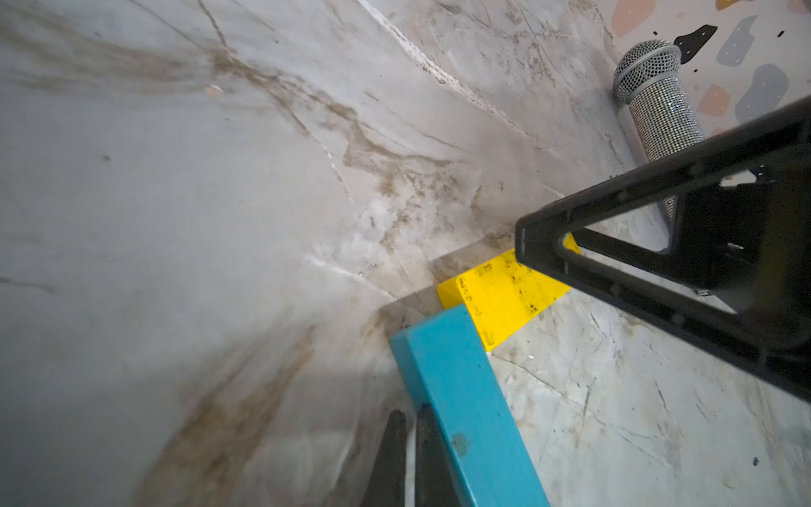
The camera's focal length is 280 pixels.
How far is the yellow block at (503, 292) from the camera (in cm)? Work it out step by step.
Actual size ≈ 2.9 cm
Edge pixels: (481, 264), (526, 322)
Size in pixels = sqrt((526 - 481)^2 + (322 - 264)^2) = 73 px
Distance from the camera = focal length * actual size / size in pixels = 280 * 2.9 / 73 = 11.1 cm
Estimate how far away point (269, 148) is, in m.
0.103
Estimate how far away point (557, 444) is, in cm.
12.5
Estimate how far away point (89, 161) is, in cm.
7.8
